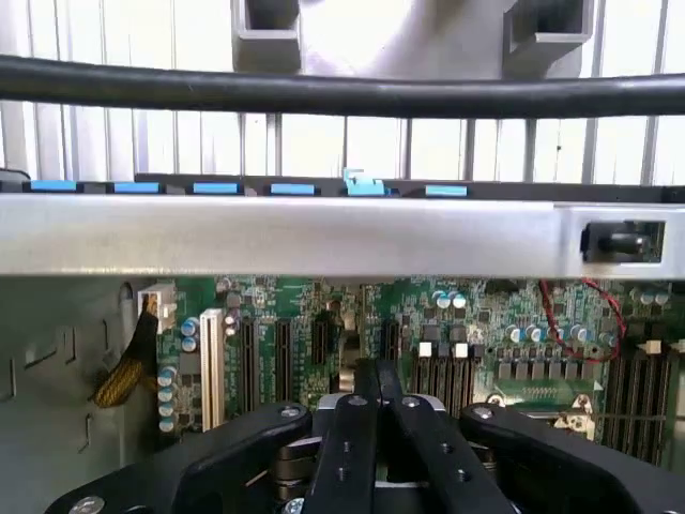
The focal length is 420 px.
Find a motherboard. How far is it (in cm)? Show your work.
Pixel: (465, 339)
Edges: (157, 356), (674, 372)
Apparent span = sqrt((674 - 157)^2 + (372 - 356)^2) = 517 px
True span: about 31.5 cm
Distance from the camera = focal length * true span / apparent span = 420 * 31.5 / 517 = 25.6 cm
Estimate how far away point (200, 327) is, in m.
0.243
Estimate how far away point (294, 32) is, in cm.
20.6
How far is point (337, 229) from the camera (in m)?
0.089
